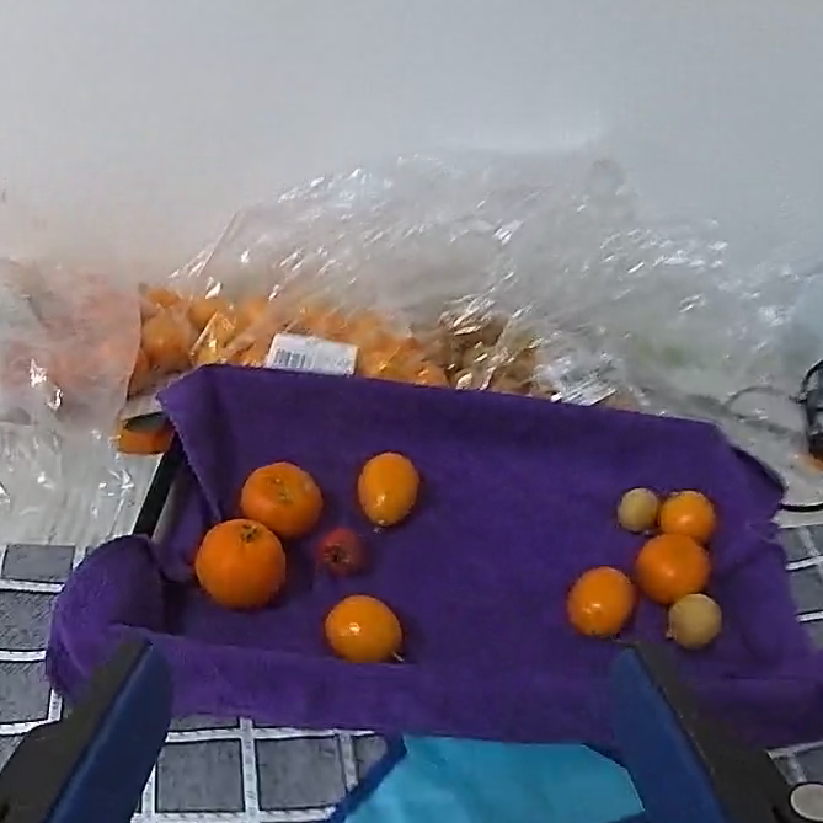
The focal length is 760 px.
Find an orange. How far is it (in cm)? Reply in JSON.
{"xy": [242, 564], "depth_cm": 33.5}
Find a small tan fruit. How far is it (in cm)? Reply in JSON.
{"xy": [694, 619], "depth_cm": 34.8}
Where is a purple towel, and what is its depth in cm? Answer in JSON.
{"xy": [523, 480], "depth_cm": 44.7}
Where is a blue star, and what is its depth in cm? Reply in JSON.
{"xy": [509, 813], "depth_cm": 28.9}
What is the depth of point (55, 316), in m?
0.428
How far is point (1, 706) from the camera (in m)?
0.293
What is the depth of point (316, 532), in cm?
39.4
